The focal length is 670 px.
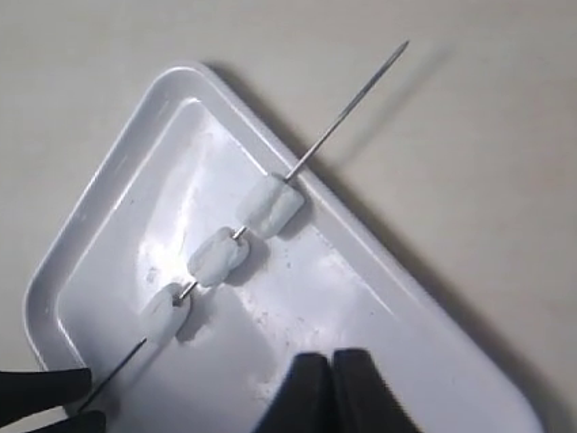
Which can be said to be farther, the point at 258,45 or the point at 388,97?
the point at 258,45

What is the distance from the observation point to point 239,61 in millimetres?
326

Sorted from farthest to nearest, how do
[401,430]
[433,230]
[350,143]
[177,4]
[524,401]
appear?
[177,4], [350,143], [433,230], [524,401], [401,430]

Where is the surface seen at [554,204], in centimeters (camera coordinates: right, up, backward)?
(9.5, 0.4, -23.6)

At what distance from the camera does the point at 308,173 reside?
0.290m

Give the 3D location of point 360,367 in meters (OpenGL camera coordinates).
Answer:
(0.012, -0.024, -0.108)

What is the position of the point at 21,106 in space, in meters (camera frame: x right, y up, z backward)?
(-0.165, 0.068, -0.429)

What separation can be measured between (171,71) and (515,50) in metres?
0.171

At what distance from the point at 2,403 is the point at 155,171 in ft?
0.431

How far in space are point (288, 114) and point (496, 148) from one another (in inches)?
3.93

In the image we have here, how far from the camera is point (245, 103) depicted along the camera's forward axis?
313 millimetres

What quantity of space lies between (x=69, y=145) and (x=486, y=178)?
252 mm

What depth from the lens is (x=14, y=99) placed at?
43.3cm

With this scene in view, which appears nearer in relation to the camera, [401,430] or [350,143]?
[401,430]

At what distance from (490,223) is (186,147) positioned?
0.533 ft

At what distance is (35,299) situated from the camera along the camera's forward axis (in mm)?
397

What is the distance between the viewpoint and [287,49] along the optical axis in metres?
0.310

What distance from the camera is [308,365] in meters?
0.110

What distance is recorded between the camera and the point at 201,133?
1.104 feet

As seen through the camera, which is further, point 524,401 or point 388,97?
point 388,97

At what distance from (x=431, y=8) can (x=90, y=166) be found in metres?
0.214

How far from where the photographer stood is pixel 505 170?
0.247 m

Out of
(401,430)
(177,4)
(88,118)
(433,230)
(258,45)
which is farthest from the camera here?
(88,118)
